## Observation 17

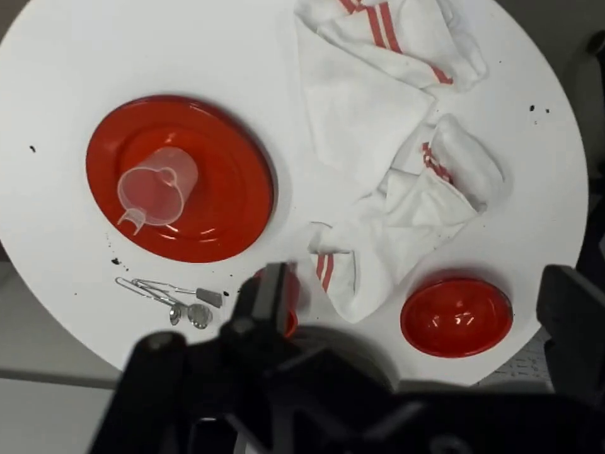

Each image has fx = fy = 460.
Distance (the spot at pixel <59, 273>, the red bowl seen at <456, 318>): 0.679 metres
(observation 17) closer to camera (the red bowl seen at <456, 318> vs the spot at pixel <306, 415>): the spot at pixel <306, 415>
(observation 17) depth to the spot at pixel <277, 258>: 0.738 metres
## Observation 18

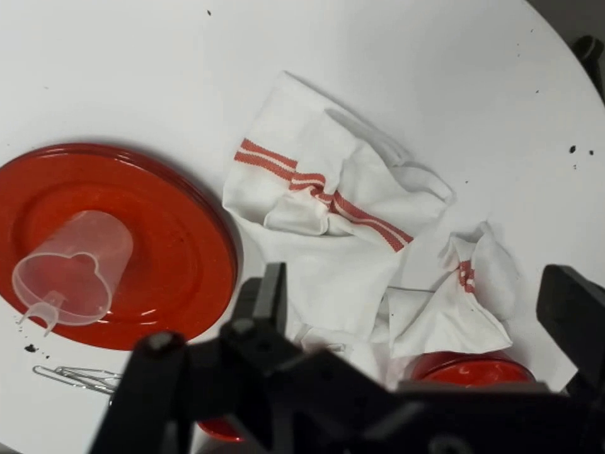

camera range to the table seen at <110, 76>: 0.404 metres
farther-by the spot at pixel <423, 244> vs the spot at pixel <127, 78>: 0.075 metres
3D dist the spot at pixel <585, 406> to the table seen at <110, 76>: 0.417 metres
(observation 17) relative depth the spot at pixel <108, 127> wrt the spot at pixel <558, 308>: 0.473 metres
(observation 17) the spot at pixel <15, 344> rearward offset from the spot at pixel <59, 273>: 0.739 metres
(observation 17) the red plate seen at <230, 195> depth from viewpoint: 0.662 metres
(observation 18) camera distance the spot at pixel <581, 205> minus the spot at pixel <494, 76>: 0.064 metres
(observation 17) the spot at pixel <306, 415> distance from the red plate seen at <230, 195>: 0.585 metres
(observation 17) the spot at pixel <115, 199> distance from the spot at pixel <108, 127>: 0.113 metres
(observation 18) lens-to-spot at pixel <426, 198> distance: 0.444 metres
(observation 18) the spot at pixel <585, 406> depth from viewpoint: 0.092 metres
